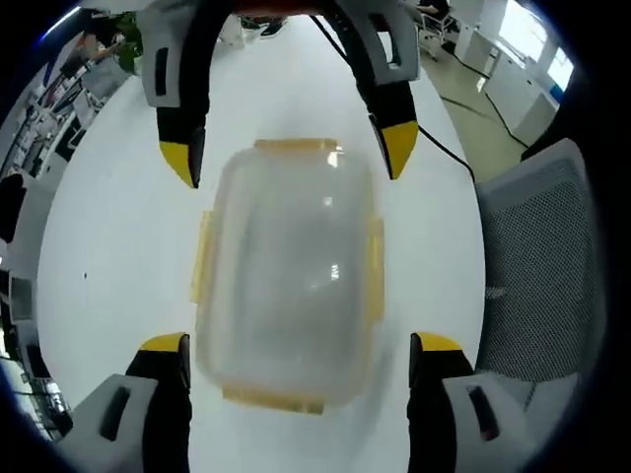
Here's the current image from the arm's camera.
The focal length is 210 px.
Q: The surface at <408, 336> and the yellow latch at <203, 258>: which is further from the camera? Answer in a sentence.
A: In this photo, of the surface at <408, 336> and the yellow latch at <203, 258>, the more distant one is the yellow latch at <203, 258>.
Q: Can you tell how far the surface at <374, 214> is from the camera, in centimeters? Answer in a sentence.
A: Along the camera's viewing axis, the surface at <374, 214> is 20 cm out.
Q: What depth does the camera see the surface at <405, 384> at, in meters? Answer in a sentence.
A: In camera coordinates, the surface at <405, 384> has a depth of 0.15 m.
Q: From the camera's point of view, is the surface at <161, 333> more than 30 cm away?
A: no
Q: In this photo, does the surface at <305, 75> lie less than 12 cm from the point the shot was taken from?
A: no
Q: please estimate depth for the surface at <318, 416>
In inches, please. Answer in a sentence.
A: The distance between the lens and the surface at <318, 416> is 6 in.
